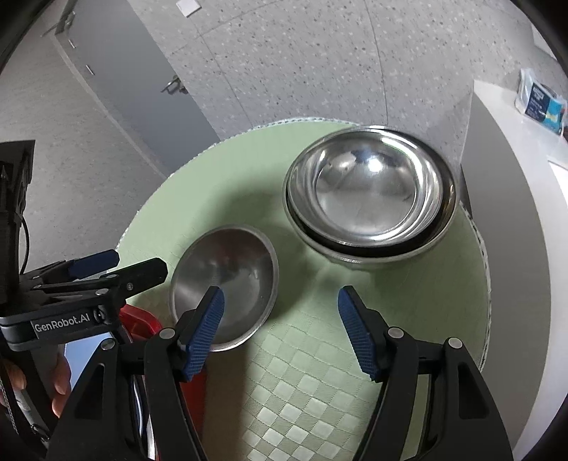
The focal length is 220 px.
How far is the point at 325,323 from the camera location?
172mm

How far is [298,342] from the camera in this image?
6.75 inches

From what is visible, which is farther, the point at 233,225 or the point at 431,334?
the point at 233,225

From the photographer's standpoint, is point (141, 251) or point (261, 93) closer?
point (141, 251)

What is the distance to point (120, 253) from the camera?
1.198 ft

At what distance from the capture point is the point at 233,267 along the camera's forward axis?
0.221 m

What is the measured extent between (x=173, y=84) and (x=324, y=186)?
1.174 metres

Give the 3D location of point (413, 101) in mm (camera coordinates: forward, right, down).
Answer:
(549, 453, -451)

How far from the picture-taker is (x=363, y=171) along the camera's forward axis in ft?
0.590

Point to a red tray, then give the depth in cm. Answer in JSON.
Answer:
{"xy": [142, 319], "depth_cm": 14.8}

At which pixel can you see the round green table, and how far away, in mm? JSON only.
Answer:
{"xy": [408, 301], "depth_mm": 152}

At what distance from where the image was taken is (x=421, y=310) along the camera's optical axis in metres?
0.144

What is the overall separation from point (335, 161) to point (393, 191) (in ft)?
0.199

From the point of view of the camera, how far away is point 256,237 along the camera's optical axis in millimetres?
193

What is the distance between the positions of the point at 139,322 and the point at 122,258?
27.7cm

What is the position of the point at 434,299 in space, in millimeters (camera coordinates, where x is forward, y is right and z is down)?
(143, 127, 53)

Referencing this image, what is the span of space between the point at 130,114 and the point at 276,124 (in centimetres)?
148.6

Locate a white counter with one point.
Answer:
(515,160)

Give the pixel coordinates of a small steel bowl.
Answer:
(224, 284)

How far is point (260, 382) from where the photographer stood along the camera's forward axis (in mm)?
162

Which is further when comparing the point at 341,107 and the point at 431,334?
the point at 341,107

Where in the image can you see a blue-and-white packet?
[540, 99]
